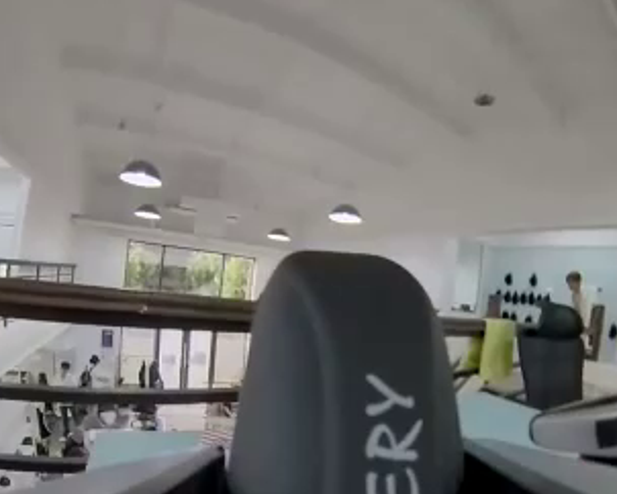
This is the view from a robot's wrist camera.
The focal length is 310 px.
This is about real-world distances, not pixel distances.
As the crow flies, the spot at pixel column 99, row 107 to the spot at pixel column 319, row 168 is 3.7 meters.
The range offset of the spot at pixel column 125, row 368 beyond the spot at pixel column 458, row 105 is 2.5 meters.
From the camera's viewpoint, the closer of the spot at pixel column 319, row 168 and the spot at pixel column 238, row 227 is the spot at pixel column 319, row 168.
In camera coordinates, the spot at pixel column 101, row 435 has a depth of 0.4 meters.
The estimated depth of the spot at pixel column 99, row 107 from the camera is 4.1 meters.
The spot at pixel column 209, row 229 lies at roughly 6.6 meters from the camera.
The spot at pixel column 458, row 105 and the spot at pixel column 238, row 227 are 5.0 meters apart.
